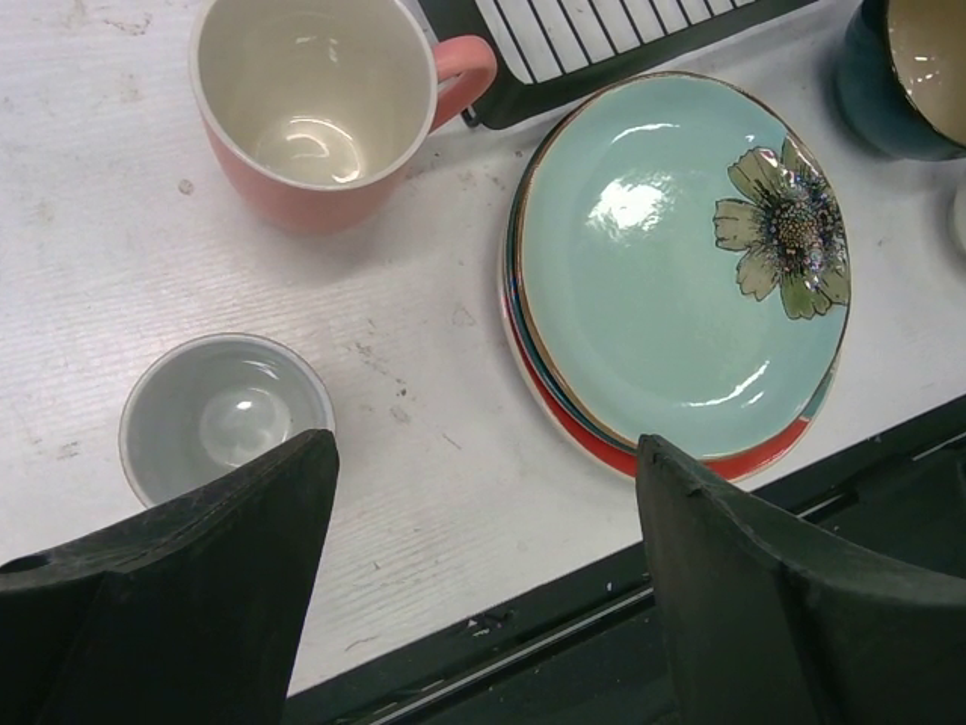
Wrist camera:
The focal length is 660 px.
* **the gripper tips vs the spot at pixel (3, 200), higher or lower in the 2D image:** Lower.
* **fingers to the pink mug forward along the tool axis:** 18.7 centimeters.
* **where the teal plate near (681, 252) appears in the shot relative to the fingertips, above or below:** Above.
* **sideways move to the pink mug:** 7.7 centimeters left.
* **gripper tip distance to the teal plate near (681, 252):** 24.2 centimeters.
